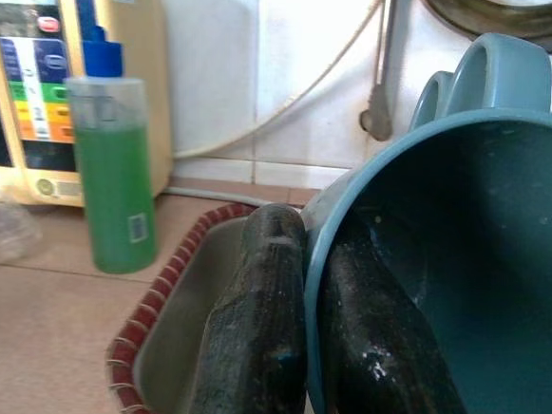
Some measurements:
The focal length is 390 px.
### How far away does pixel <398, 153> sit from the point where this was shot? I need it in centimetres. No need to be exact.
I'd estimate 7 centimetres.

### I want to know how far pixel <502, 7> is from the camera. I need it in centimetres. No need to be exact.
Somewhere near 41 centimetres.

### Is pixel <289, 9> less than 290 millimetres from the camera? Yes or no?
no

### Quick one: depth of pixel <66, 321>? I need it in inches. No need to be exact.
Depth: 12 inches.

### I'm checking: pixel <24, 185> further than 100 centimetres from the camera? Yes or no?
no

